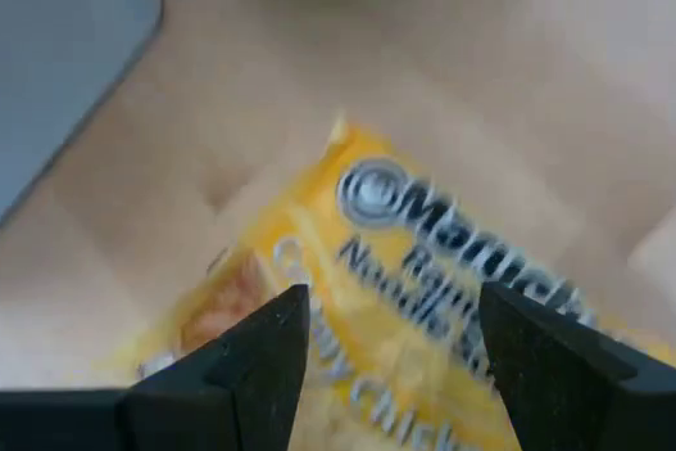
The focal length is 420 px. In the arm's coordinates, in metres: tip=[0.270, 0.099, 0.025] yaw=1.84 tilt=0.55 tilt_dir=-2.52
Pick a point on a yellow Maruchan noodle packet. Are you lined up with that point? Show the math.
Yellow Maruchan noodle packet: pixel (367, 235)
Where the gripper would land: (411, 300)
Offset right in the picture: about -0.014 m
Offset up in the picture: about 0.023 m
Picture right, in the arm's axes = (cos(yaw), sin(yaw)) = (cos(1.84), sin(1.84)) = (-0.266, 0.964)
Picture up, in the arm's axes = (-sin(yaw), cos(yaw)) = (-0.964, -0.266)
Move = offset right * picture right + offset up * picture up = -0.014 * (-0.266, 0.964) + 0.023 * (-0.964, -0.266) = (-0.018, -0.020) m
Target = tip + move = (0.270, 0.099) + (-0.018, -0.020) = (0.252, 0.079) m
Length of the move = sqrt((-0.018)^2 + (-0.020)^2) = 0.027 m
Lined up (within 0.02 m)? 0.027 >= 0.02, so no
